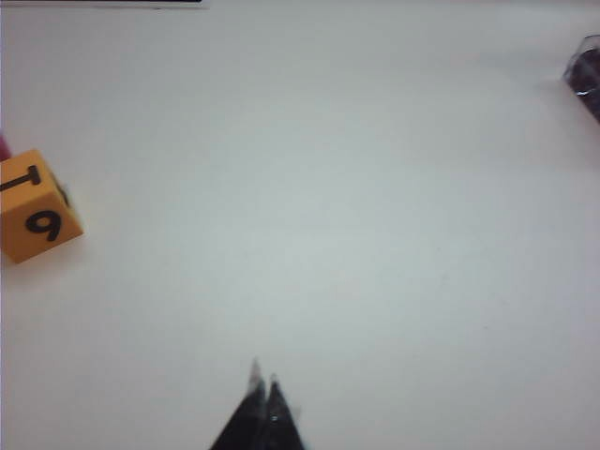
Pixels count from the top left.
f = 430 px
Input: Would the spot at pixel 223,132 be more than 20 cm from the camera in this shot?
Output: yes
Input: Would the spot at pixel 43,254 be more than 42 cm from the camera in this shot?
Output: no
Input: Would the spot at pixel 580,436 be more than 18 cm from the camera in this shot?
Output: yes
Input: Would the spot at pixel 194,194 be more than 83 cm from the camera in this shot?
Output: no
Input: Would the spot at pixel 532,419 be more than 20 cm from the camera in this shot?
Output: yes
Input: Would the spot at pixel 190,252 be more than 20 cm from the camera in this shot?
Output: yes
